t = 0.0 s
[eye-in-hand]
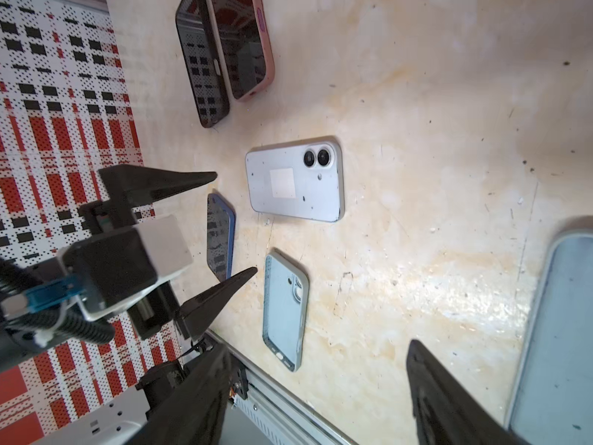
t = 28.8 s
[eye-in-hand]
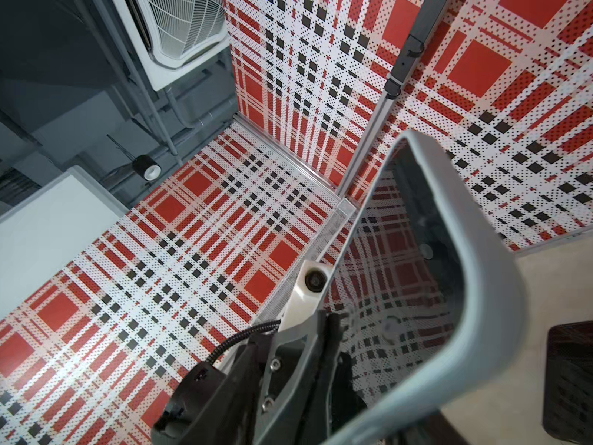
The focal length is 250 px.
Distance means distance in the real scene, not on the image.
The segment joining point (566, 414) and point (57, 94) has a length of 2.80 metres.
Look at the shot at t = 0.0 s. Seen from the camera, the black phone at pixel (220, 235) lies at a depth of 0.41 metres.
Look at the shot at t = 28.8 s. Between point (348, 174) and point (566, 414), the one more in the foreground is point (566, 414).
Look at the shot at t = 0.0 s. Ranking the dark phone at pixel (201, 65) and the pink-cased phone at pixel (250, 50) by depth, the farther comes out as the dark phone.
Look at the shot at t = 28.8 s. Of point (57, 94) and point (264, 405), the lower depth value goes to point (264, 405).
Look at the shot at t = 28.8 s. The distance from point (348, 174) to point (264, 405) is 0.69 metres.
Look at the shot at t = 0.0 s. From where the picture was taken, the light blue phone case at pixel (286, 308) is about 0.33 metres away.
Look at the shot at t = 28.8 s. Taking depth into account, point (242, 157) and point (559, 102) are 0.84 metres apart.
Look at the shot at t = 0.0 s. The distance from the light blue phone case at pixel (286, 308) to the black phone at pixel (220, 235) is 0.16 metres.
